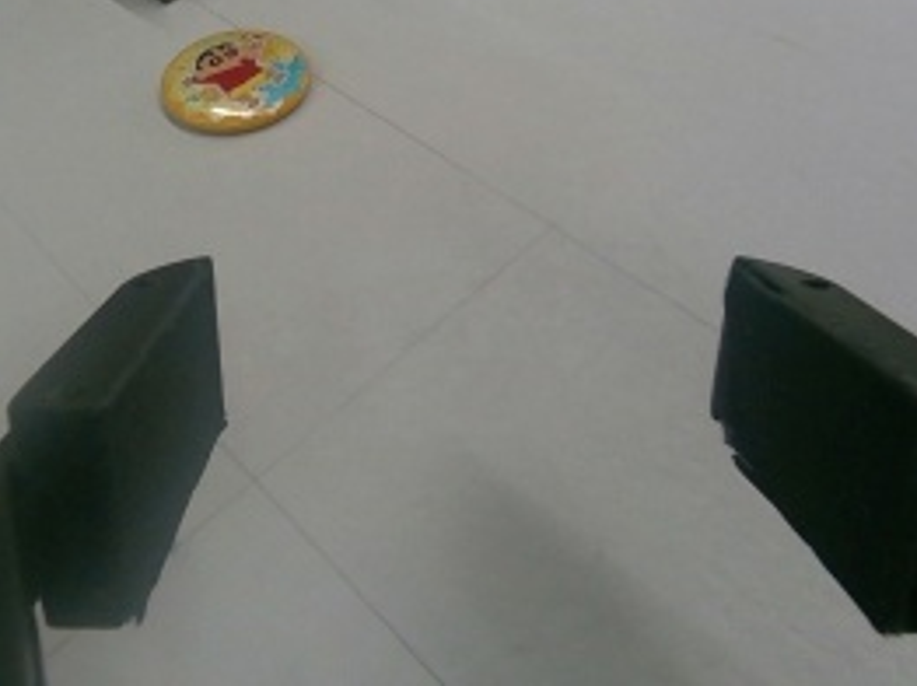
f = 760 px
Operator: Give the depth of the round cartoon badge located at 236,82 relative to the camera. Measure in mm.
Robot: Around 219 millimetres.
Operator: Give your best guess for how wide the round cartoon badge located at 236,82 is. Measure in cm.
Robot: Around 4.3 centimetres.
